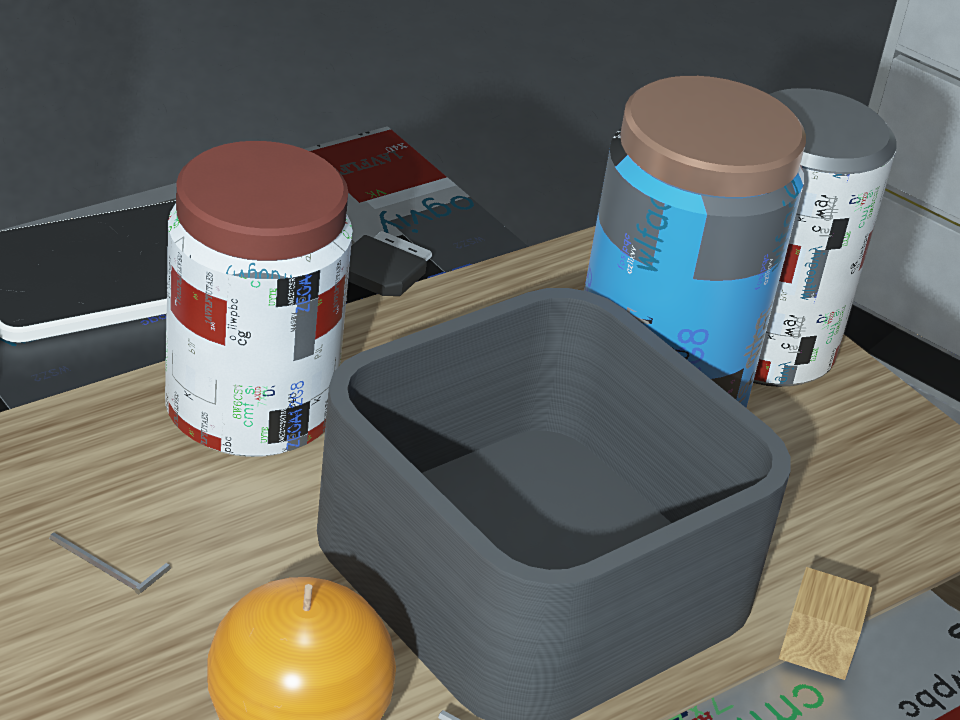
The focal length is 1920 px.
Operator: Determine whether the bin seen at [551, 488] is positioned at a distance of less than 200 centimeters from the camera.
Robot: yes
Operator: How far back from the lens is the hex key seen at [108, 568]? Use a full sentence.
Robot: Along the camera's viewing axis, the hex key seen at [108, 568] is 73.0 centimeters out.
Operator: Where along the depth axis is the jar seen at [255, 296], counting from the camera? Tell me briefly.
Robot: The depth of the jar seen at [255, 296] is 73.7 centimeters.
Operator: What's the camera's distance to the surface at [598, 484]? Use a full sentence.
Robot: Measured from the camera, the surface at [598, 484] is 80.1 centimeters away.
Operator: Which has the larger distance to the camera, the surface at [771, 89] or the surface at [458, 496]? Use a full sentence.
Robot: Of the surface at [771, 89] and the surface at [458, 496], the one with the larger depth is the surface at [771, 89].
Operator: I need to know if the surface at [723, 226] is closer than 120 centimeters to the camera.
Robot: yes
